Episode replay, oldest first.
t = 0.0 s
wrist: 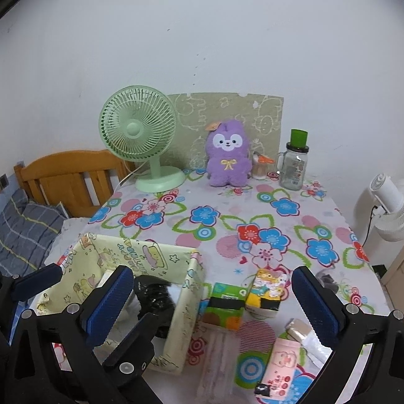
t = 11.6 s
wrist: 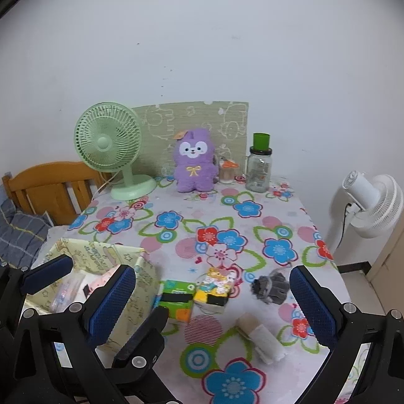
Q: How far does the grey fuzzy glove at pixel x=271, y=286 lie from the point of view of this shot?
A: 28.4 cm.
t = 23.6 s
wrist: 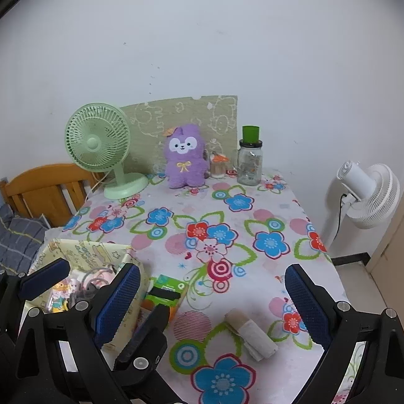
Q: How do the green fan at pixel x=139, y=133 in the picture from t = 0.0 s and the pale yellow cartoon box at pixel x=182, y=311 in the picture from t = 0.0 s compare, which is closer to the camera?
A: The pale yellow cartoon box.
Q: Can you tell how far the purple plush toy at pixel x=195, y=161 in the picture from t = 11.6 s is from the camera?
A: 59.7 cm.
